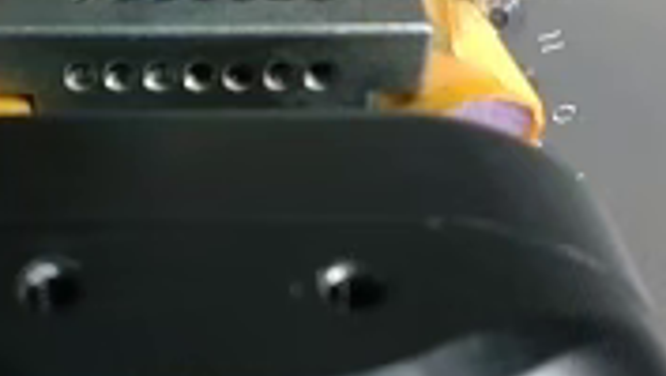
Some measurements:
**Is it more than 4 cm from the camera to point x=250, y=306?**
Yes.

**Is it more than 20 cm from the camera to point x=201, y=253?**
No.

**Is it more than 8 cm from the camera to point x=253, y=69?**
Yes.

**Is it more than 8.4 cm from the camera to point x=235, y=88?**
Yes.

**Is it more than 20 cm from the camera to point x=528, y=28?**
Yes.

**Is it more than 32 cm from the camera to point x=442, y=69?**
No.

